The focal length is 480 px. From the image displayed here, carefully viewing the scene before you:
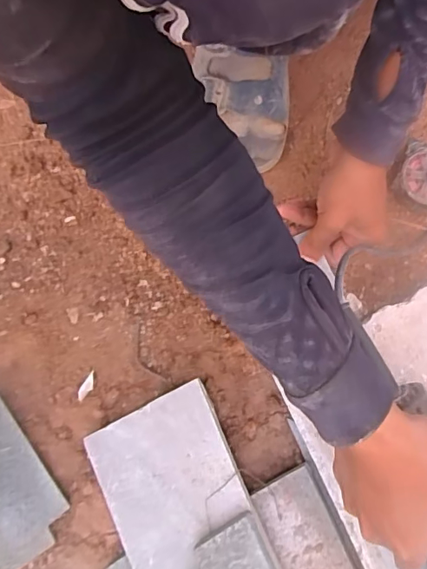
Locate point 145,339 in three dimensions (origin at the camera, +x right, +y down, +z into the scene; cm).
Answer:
(-6.0, 5.0, 53.0)

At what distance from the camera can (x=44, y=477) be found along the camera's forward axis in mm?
528

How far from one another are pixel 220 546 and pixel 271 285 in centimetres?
29.1

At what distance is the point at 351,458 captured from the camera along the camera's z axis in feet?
0.955

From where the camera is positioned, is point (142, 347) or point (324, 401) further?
point (142, 347)

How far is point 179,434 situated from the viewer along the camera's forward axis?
487mm

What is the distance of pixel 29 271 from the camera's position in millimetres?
557

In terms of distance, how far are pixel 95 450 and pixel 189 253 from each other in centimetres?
30.3

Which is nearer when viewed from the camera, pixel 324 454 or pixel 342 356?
pixel 342 356

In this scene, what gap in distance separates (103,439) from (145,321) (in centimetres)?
11.3

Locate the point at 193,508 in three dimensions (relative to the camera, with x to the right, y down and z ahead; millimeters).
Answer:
(-8, 195, 478)

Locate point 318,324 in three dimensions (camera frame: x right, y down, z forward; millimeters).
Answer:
(62, 21, 272)

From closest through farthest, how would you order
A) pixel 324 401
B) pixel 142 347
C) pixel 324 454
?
1. pixel 324 401
2. pixel 324 454
3. pixel 142 347

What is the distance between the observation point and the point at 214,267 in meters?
0.272

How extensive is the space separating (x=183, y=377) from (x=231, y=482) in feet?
0.356

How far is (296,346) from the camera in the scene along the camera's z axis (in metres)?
0.271

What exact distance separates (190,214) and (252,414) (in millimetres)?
297

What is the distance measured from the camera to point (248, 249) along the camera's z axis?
0.887ft

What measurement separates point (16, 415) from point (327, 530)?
316 millimetres

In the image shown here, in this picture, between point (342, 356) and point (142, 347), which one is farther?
point (142, 347)

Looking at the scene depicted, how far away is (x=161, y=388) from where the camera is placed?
520mm

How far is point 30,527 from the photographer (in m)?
0.510

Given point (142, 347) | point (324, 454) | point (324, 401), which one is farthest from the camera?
point (142, 347)
